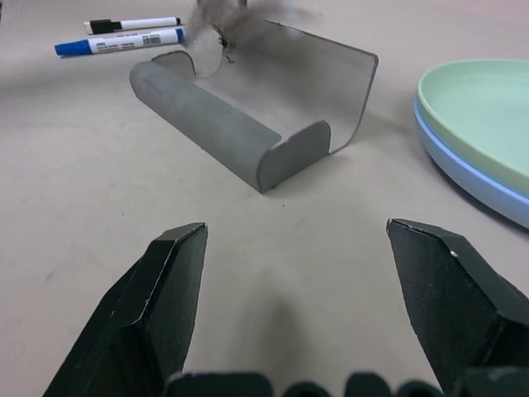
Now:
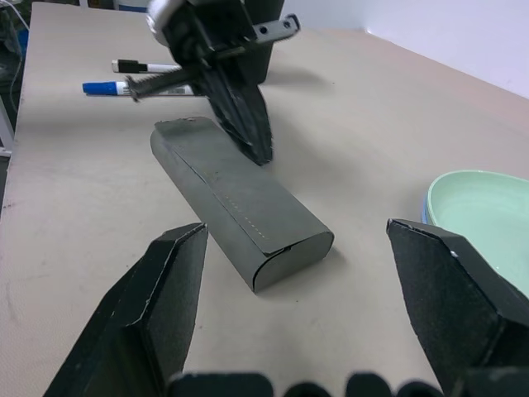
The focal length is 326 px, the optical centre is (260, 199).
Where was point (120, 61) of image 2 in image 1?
[92, 22]
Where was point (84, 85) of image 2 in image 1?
[56, 47]
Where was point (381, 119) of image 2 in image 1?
[372, 37]
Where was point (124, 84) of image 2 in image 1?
[97, 41]
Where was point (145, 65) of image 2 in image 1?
[118, 23]
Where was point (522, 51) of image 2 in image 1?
out of view
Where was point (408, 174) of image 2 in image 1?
[404, 83]
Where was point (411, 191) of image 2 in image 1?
[407, 98]
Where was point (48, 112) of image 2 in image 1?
[22, 77]
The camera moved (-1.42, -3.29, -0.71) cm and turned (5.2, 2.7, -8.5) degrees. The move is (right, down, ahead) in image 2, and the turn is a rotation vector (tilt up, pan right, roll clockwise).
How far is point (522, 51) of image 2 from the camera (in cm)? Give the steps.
Match in image 1: out of view, so can't triangulate
Depth ≈ 58.5 cm
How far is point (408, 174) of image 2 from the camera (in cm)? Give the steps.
Match in image 1: (404, 83)
Lens distortion: small
With the camera's turn undone = (404, 83) rotated by (-5.2, -2.7, 8.5) degrees = (395, 137)
Parallax in y = 137 − 174 = -37 px
Pixels from centre = 137 − 199 = -62 px
Depth = (focal length × move down − pixels from centre × move ahead) / parallax = (326 × (-3.29) − (-62) × (-0.71)) / (-37) = (-1072.54 − 44.02) / (-37) = -1116.56 / (-37) = 30.2 cm
